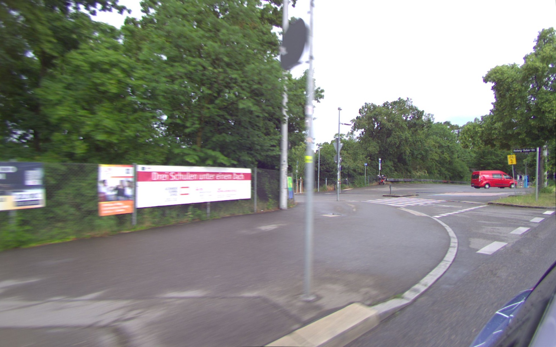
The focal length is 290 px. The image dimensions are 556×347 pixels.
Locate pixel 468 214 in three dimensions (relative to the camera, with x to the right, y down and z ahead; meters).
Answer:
(7.32, 1.63, 10.83)

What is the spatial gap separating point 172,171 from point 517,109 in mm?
25011

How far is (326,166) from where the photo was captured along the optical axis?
38.5 meters

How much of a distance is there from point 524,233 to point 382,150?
124 ft

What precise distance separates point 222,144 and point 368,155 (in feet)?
126

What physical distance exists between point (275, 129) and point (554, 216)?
35.9ft

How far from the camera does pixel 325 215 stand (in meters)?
10.1

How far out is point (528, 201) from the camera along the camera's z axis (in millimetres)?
14354

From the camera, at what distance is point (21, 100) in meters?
8.50

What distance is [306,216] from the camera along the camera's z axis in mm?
9280

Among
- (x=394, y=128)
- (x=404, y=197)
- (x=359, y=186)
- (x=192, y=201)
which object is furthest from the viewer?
(x=394, y=128)

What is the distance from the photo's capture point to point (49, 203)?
641 cm

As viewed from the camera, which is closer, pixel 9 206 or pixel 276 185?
pixel 9 206

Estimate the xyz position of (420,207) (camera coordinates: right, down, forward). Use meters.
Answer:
(7.14, 1.74, 14.01)

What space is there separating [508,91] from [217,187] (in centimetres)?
2256

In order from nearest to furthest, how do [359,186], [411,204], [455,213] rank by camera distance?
[455,213] < [411,204] < [359,186]

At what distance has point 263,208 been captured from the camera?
11.0 meters

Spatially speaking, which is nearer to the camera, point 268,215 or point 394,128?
point 268,215

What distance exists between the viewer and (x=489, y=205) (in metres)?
14.5

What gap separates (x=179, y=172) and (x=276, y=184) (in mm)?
5570

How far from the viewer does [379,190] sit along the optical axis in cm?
3267

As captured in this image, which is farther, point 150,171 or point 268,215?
point 268,215

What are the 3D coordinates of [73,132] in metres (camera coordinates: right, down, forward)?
(-4.99, -0.90, 7.14)
